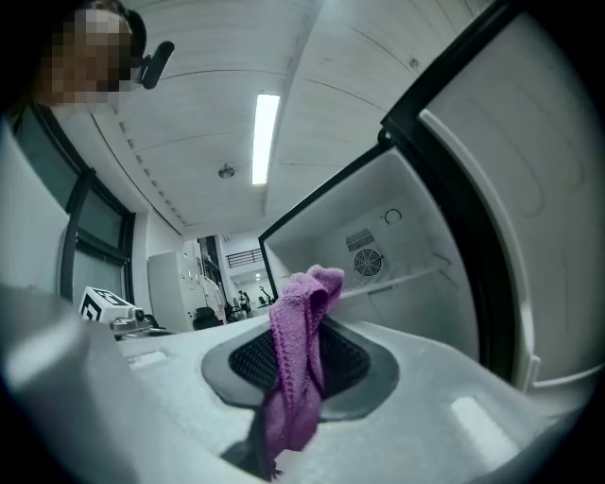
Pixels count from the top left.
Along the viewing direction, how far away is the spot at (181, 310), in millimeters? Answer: Roughly 1141 mm.
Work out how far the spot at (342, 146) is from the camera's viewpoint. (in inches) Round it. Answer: That's 80 in.
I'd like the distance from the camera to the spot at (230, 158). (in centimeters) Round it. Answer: Roughly 160 cm.
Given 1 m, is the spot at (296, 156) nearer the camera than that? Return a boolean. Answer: False
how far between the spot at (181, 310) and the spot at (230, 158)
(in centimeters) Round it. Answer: I get 189 cm.
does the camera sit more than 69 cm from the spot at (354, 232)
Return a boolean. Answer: False
